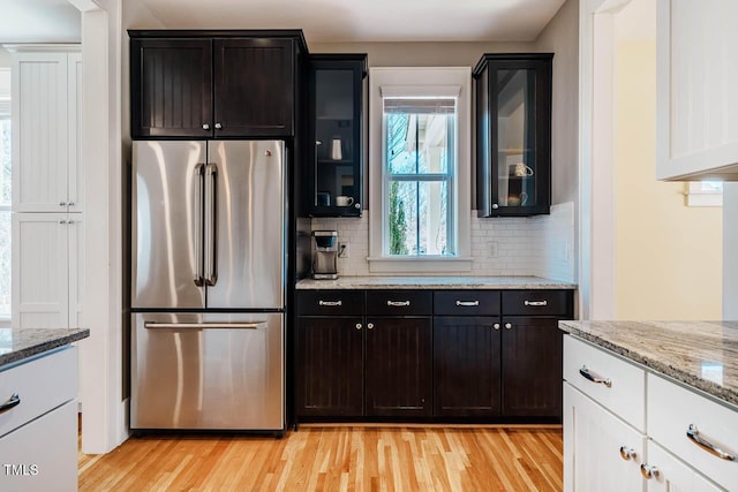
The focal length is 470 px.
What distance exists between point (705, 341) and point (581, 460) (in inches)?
21.7

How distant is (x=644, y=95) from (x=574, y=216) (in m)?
1.27

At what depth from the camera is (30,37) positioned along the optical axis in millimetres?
3336

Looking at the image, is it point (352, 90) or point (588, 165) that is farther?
point (352, 90)

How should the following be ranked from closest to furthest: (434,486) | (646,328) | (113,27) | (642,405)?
(642,405), (646,328), (434,486), (113,27)

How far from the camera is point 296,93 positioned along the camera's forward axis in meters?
2.85

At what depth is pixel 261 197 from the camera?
2.73m

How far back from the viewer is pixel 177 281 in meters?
2.73

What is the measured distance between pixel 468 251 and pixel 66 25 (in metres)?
3.20

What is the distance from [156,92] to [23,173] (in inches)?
43.3

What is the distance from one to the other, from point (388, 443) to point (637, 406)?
1.76 metres

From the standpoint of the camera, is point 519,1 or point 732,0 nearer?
point 732,0

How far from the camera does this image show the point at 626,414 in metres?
1.27

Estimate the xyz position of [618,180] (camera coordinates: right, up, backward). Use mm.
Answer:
(1808, 476, -3375)

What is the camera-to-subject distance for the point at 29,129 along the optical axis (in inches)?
120

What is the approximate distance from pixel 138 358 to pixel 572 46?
3214mm

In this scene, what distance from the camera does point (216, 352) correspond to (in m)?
2.74

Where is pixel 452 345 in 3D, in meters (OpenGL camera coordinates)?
(0.52, -0.61, -2.88)

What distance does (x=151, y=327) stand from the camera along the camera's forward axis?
2.74 meters

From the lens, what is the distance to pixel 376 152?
3533 mm

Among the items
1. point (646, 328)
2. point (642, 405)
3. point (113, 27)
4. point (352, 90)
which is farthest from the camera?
point (352, 90)

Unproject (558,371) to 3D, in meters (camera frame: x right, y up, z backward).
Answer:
(1.16, -0.77, -2.86)

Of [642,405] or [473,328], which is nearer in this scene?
[642,405]
